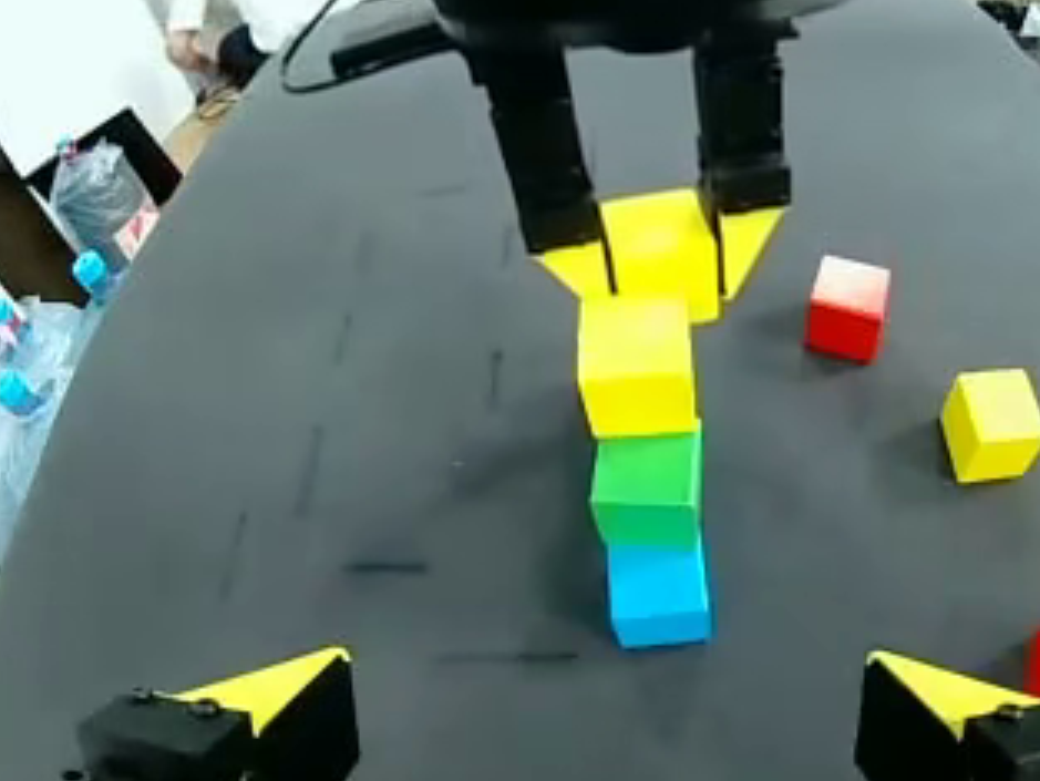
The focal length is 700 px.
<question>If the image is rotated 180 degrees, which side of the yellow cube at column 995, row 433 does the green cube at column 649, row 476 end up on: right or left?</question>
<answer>right</answer>
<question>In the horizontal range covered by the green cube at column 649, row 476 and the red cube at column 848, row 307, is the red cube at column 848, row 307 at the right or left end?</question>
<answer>right</answer>
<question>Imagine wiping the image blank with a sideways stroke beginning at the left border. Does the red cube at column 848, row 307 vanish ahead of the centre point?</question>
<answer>no</answer>
